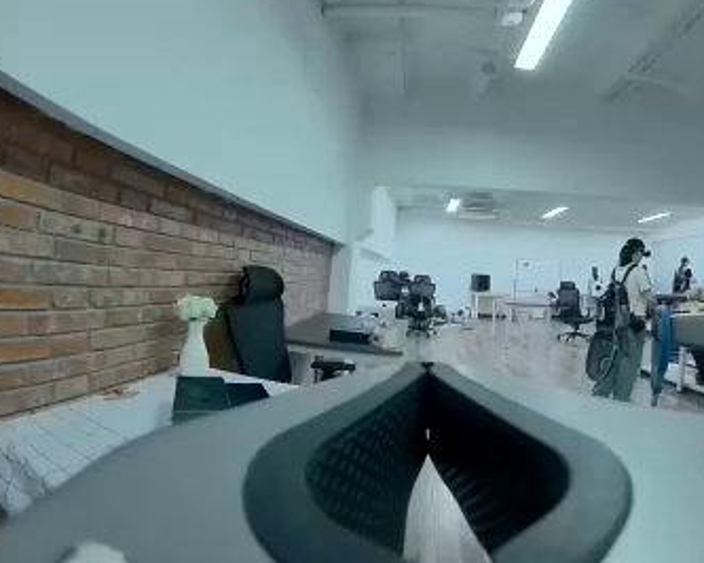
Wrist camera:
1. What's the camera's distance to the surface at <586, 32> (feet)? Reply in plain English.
The surface at <586, 32> has a depth from the camera of 5.7 ft.
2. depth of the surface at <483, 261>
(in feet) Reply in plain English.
Looking through the camera, the surface at <483, 261> is about 18.6 ft away.
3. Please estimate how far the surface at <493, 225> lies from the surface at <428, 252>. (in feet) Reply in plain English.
Measured point to point, the surface at <493, 225> and the surface at <428, 252> are 4.6 ft apart.
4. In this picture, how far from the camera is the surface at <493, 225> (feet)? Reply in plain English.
Along the camera's viewing axis, the surface at <493, 225> is 18.4 ft out.
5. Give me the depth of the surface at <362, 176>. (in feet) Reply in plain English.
The range from the camera to the surface at <362, 176> is 10.6 ft.
